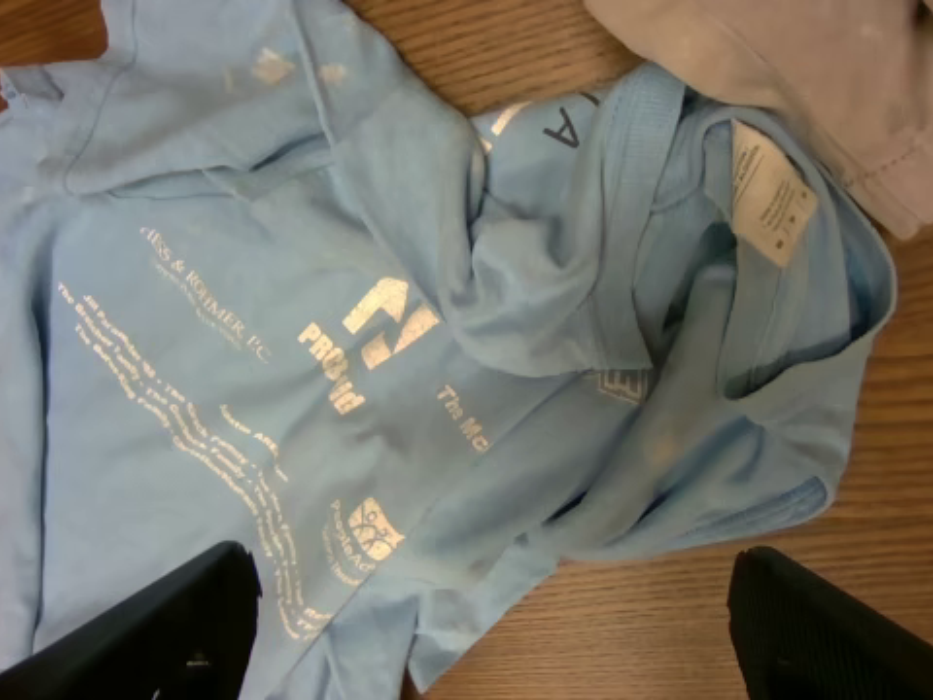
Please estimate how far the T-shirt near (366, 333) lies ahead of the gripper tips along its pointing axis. 19.0 cm
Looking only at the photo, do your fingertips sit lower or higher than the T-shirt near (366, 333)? Lower
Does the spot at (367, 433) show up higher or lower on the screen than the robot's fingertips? Higher
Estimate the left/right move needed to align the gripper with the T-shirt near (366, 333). Left: 5.8 cm
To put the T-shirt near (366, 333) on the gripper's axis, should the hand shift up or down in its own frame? Down
